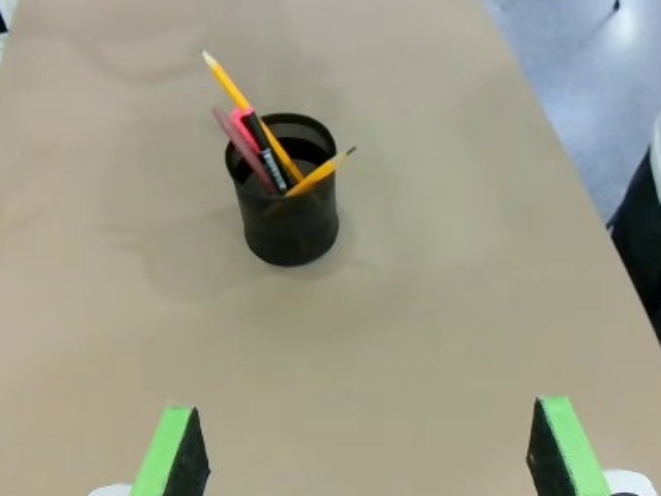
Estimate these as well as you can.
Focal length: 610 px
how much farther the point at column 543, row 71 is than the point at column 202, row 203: 1455 millimetres
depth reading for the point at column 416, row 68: 635 millimetres
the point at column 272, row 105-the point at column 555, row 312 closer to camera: the point at column 555, row 312
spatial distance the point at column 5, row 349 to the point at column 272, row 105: 345 millimetres
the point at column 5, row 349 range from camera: 476 millimetres
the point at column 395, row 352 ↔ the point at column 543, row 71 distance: 1819 millimetres
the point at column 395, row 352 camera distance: 471 millimetres
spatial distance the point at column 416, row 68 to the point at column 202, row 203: 270 millimetres
